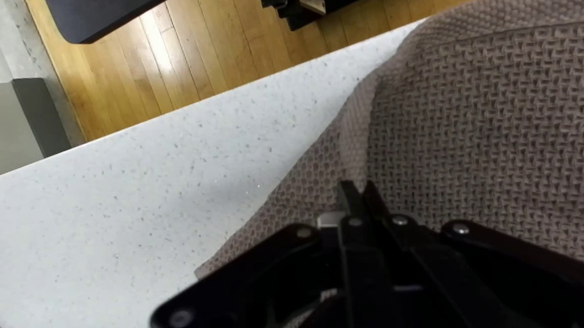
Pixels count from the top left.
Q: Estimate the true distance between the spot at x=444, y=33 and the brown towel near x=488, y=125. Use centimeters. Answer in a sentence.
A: My estimate is 4.8 cm.
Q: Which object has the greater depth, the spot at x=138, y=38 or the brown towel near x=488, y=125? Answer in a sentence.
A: The farther one is the spot at x=138, y=38.
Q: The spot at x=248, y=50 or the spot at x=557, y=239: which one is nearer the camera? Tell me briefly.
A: The spot at x=557, y=239, it seems.
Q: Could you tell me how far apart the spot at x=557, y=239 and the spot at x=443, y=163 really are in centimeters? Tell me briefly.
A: Close to 6.0 cm.
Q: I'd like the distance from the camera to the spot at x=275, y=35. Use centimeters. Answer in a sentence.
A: I'd say 109.6 cm.
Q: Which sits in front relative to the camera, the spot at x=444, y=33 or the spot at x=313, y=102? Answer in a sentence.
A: The spot at x=444, y=33 sits closer.
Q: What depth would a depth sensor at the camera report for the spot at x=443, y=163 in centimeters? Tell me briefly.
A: About 18.5 cm from the camera.
